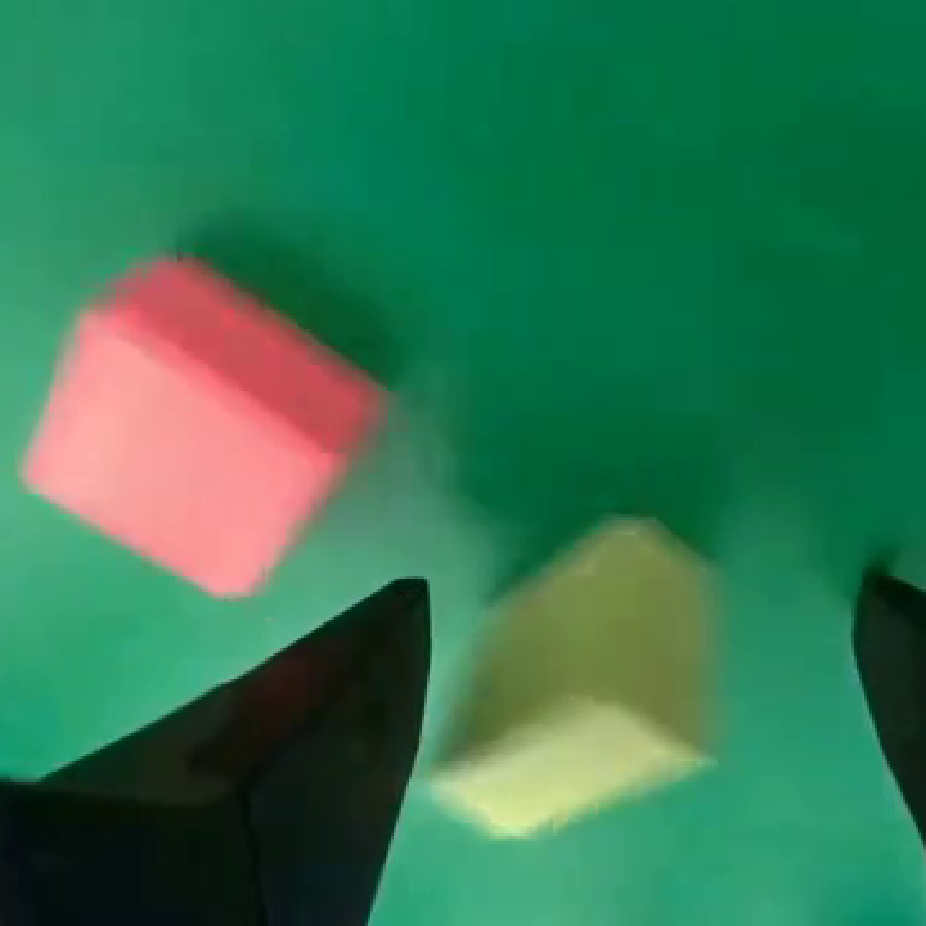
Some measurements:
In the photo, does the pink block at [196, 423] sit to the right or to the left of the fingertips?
Left

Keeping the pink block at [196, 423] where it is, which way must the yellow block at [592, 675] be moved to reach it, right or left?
Left

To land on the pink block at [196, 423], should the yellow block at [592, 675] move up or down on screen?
Up

